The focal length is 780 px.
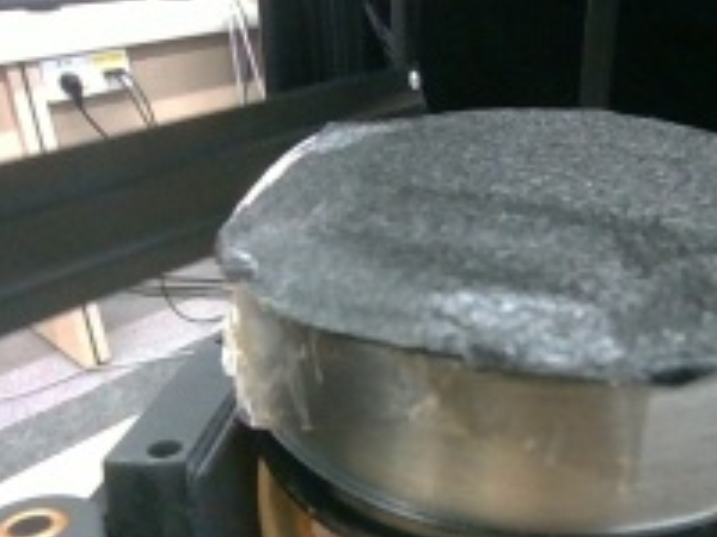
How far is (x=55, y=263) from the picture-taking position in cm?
31.9

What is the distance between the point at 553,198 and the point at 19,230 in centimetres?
27.3

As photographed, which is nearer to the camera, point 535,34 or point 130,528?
point 130,528

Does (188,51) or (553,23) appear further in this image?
(188,51)

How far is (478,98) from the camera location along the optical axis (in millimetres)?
1339

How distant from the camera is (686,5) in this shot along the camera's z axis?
41.35 inches

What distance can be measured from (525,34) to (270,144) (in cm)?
96.6

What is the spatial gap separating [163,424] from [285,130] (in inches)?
11.94

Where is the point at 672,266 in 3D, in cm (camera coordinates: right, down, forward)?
(2.6, 0.0, 6.2)

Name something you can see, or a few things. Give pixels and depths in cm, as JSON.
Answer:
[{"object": "dark-lidded jar", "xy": [543, 474], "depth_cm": 5.5}]

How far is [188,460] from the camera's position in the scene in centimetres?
7.3

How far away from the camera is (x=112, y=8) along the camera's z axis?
1640 mm

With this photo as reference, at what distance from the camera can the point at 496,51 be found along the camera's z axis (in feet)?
4.19

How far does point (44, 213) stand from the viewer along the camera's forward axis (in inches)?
12.22

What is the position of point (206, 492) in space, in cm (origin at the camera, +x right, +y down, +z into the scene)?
(-1.4, 2.1, 7.3)

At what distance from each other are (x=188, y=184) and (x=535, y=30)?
0.99 metres

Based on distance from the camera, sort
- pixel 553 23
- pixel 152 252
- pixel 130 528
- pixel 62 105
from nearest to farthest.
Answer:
pixel 130 528
pixel 152 252
pixel 553 23
pixel 62 105

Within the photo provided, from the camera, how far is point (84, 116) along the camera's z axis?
5.183ft
